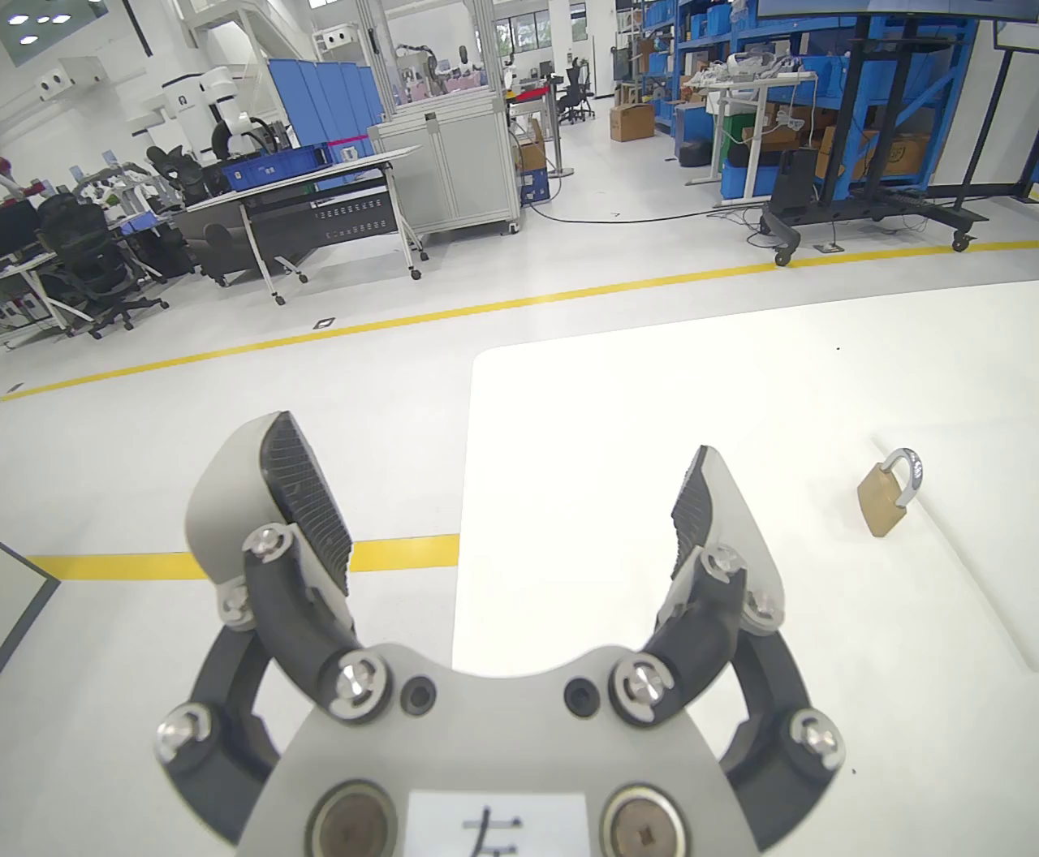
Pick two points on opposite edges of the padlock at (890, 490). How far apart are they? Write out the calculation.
Physical size ≈ 3.4 cm
Endpoints: (870, 469), (906, 506)
Apparent size = √((906 − 870)² + (506 − 469)²) = 52 px
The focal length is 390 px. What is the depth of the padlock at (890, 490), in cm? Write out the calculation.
Depth = focal length × physical size / apparent size = 390 × 3.4 / 52 = 25.5 cm
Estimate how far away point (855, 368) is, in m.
0.387
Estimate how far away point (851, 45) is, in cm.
143.4
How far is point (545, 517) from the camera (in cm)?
33.0
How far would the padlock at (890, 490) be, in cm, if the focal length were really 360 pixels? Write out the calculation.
Depth = focal length × physical size / apparent size = 360 × 3.4 / 52 = 23.5 cm
